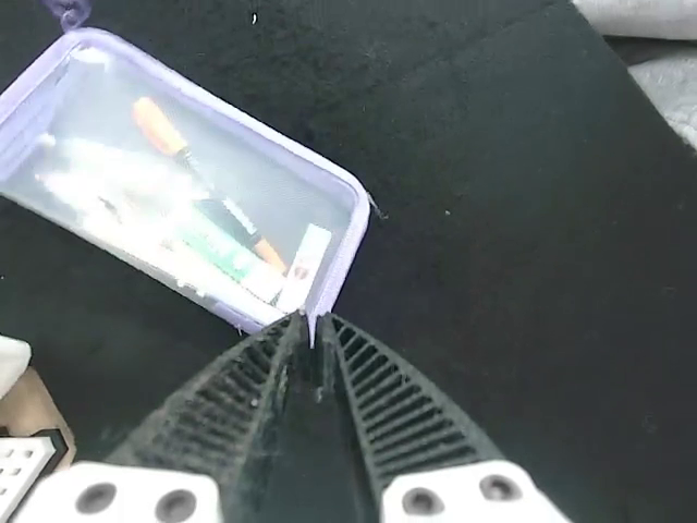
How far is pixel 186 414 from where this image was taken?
100mm

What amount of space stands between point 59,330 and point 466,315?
264mm

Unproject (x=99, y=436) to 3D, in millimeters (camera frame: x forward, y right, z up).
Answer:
(291, -142, -106)

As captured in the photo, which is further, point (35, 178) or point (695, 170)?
point (695, 170)

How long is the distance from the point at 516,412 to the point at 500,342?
4.6cm

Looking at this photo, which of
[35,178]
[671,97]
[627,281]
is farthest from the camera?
[671,97]

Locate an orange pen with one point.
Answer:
(164, 136)

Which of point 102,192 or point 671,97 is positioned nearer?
point 102,192

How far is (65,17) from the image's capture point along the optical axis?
37.2cm

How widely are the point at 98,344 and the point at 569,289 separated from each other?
32.1 centimetres

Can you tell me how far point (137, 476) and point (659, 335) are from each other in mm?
384

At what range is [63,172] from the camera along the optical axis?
298 mm

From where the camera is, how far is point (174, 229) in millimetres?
295

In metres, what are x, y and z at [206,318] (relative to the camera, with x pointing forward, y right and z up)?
(0.318, -0.087, -0.040)

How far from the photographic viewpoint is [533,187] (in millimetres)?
381

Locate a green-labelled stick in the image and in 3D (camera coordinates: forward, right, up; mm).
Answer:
(223, 256), at (293, -70, 0)

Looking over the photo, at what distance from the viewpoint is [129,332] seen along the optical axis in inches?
12.21

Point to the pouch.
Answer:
(185, 185)

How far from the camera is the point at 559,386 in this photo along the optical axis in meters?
0.338

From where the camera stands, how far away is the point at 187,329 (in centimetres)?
31.5
